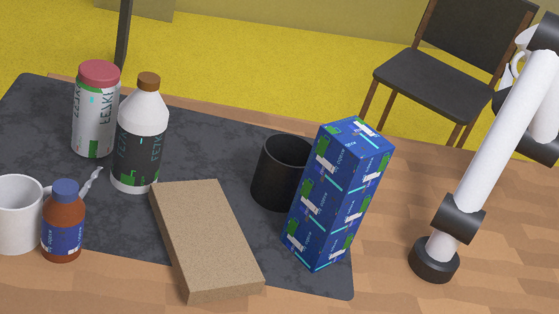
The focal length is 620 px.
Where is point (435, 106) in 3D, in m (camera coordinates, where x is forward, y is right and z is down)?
(2.440, 0.611, -0.199)

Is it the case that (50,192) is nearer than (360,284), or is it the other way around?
(50,192)

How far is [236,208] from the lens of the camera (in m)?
0.932

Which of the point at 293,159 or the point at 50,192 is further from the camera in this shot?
the point at 293,159

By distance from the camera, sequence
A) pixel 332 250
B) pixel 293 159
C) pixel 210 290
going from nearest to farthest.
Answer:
pixel 210 290 → pixel 332 250 → pixel 293 159

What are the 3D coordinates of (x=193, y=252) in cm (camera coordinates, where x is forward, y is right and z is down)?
(80.3, -11.0, 12.3)

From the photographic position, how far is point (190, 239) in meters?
0.820

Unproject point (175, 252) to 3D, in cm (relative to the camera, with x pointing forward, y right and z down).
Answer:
(79.7, -13.3, 12.1)

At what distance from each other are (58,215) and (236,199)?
0.968 ft

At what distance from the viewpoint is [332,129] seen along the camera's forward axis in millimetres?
782

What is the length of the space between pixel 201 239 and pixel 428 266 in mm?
329

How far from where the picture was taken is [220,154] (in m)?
1.025

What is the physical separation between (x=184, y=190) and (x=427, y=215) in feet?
1.358

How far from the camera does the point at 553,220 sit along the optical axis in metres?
1.124

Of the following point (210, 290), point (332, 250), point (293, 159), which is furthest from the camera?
point (293, 159)

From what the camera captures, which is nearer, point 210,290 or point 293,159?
point 210,290

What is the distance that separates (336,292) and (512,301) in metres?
0.280

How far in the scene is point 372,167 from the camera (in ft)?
2.561

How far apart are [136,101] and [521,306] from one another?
62.8cm

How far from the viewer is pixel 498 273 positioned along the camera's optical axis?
0.969 meters

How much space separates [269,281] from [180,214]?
15.1 cm

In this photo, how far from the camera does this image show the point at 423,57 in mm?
2775

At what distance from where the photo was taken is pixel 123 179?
0.884 metres
